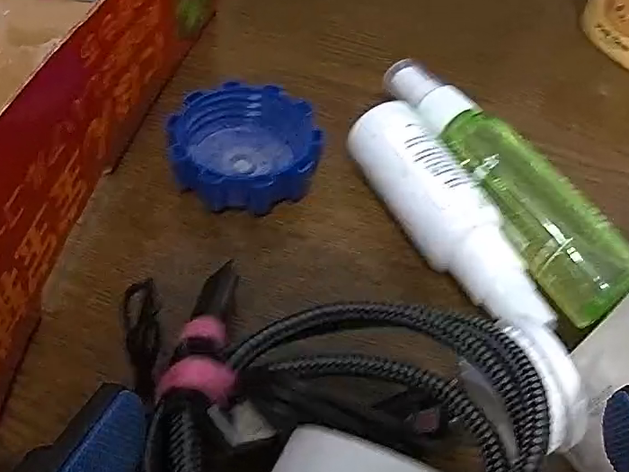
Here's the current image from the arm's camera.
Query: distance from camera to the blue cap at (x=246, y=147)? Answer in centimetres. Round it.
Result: 19
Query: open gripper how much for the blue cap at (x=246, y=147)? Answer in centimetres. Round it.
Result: 5
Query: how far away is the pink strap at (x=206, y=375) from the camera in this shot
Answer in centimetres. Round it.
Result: 12
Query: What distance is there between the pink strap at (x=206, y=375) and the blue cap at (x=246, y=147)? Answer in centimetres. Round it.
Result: 10
